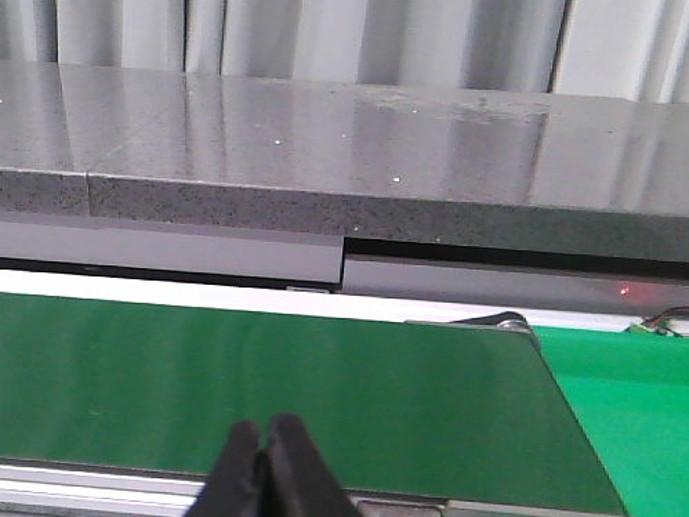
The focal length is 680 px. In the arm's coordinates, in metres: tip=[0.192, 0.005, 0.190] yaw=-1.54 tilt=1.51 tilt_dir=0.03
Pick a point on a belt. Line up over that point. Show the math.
Belt: at (167, 384)
Spot straight below the gripper: below the image
Offset right in the image ≈ -0.051 m
Offset up in the image ≈ 0.199 m
Image right, in the arm's axes = (cos(yaw), sin(yaw)) = (cos(-1.54), sin(-1.54)) = (0.031, -1.000)
Image up, in the arm's axes = (-sin(yaw), cos(yaw)) = (1.000, 0.031)
Move = offset right × image right + offset up × image up = -0.051 × (0.031, -1.000) + 0.199 × (1.000, 0.031) = (0.197, 0.057) m
Goal = tip + move = (0.192, 0.005) + (0.197, 0.057) = (0.389, 0.062) m
Length of the move = √(0.197² + 0.057²) = 0.205 m
Lined up before moving (within 0.02 m)? 0.205 ≥ 0.02, so no
